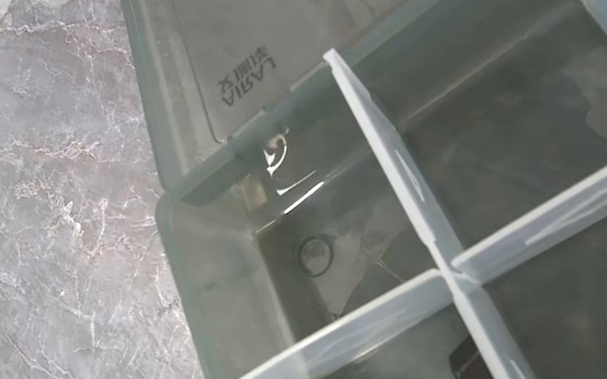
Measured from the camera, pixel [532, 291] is 14 centimetres away.
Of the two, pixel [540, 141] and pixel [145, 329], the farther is pixel [145, 329].
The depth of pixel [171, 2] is 26 centimetres.
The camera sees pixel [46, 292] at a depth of 25 centimetres.
